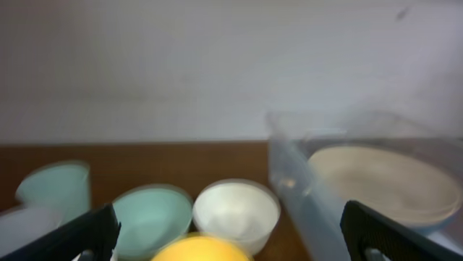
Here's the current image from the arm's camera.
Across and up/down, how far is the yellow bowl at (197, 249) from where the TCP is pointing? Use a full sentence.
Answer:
The in-plane displacement between the gripper axis and the yellow bowl amounts to 4.1 cm left and 17.6 cm down.
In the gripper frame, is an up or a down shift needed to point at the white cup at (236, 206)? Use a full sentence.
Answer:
To aim directly at the white cup at (236, 206), the end effector must shift, in its own frame, down.
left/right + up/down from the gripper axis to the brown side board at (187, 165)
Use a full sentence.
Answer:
The sideways and vertical offset from the gripper's axis to the brown side board at (187, 165) is 10.2 cm left and 23.0 cm down.
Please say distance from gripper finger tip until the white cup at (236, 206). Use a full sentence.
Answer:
The distance separating the white cup at (236, 206) from the fingertips is 30.9 cm.
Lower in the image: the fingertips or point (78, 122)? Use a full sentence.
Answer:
The fingertips are lower in the image.
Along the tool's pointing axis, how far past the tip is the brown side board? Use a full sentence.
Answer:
Moving straight along its axis, the tool tip reaches the level of the brown side board after 37.0 cm.
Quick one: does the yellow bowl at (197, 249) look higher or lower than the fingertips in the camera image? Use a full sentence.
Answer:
In the camera image, the yellow bowl at (197, 249) appears lower than the fingertips.
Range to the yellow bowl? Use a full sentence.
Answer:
The z-distance from the camera to the yellow bowl is 27.9 cm.
